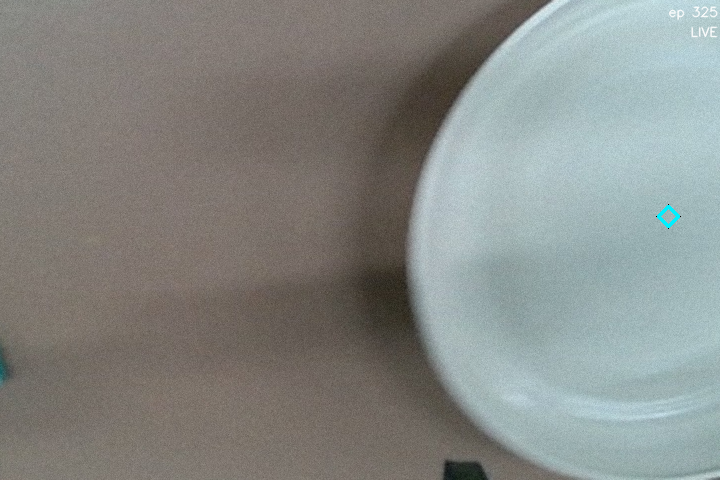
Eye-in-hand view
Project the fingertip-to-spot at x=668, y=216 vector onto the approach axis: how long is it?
4.9 inches

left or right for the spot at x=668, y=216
right

